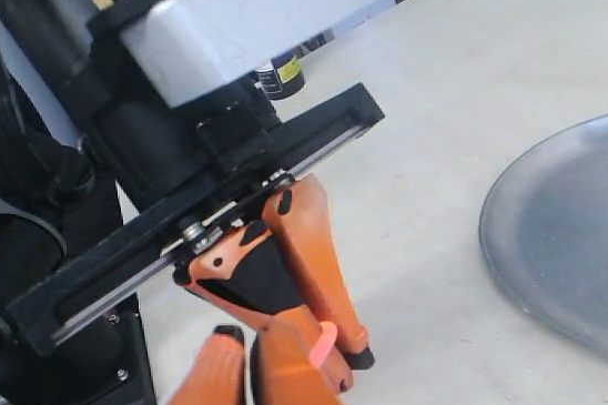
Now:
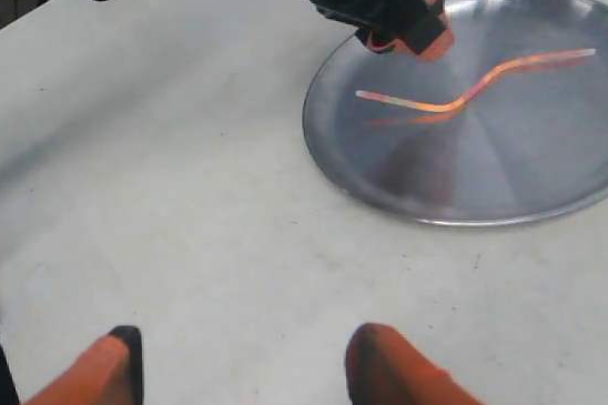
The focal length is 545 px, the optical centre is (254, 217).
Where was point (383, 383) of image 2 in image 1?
on the gripper
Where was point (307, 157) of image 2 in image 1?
[483, 269]
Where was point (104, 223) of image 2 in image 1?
hidden
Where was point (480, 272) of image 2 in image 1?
out of view
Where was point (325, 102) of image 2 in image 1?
[505, 213]
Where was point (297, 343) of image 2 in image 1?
out of view
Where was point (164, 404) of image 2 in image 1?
out of view
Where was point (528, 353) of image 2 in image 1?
out of view
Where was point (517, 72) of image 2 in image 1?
out of view
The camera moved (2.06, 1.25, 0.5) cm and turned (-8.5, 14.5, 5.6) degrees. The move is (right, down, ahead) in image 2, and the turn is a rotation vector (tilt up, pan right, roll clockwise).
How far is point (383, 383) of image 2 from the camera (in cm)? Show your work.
Match in image 1: it moves with the camera, so can't triangulate
Depth: about 10.0 cm
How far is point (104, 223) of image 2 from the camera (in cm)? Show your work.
Match in image 1: hidden, so can't triangulate
Depth: about 47.3 cm
